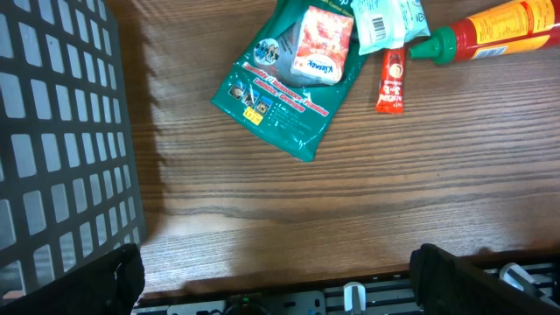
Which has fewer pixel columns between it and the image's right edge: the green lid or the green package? the green lid
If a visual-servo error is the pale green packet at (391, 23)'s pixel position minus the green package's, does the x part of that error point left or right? right
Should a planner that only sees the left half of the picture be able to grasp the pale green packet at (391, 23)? no
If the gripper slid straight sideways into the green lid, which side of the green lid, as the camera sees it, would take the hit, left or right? left
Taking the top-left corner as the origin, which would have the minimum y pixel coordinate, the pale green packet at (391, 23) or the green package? the pale green packet
